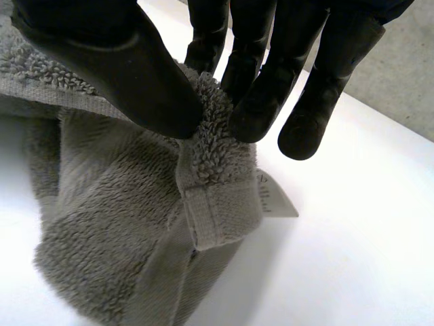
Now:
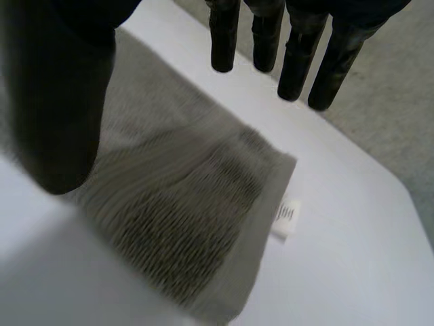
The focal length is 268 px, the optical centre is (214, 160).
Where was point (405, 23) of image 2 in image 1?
out of view
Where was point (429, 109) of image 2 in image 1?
out of view
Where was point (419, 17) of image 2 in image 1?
out of view
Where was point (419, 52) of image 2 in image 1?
out of view
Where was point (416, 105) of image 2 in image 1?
out of view
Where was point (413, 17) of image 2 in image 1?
out of view
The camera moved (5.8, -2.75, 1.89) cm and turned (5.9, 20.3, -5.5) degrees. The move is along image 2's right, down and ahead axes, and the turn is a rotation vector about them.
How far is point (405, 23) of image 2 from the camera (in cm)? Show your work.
Same point in image 1: out of view, so can't triangulate
Depth ≈ 48.7 cm
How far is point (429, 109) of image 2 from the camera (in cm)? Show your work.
Same point in image 1: out of view, so can't triangulate
Depth ≈ 50.8 cm
